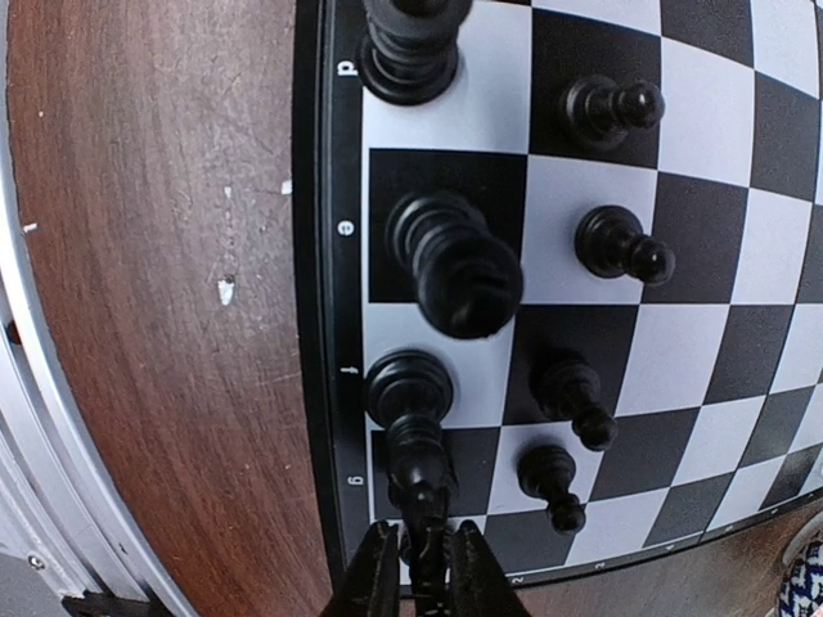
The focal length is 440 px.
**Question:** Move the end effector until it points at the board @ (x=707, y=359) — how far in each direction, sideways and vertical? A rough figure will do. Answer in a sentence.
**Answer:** The lateral and vertical move bringing the gripper in line with the board @ (x=707, y=359) is 3 in right and 1 in up.

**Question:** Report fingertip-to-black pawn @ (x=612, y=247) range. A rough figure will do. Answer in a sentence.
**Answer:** The straight-line distance between the gripper tips and the black pawn @ (x=612, y=247) is 3 in.

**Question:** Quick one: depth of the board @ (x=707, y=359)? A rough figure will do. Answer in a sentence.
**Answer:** The range from the camera to the board @ (x=707, y=359) is 4 in.

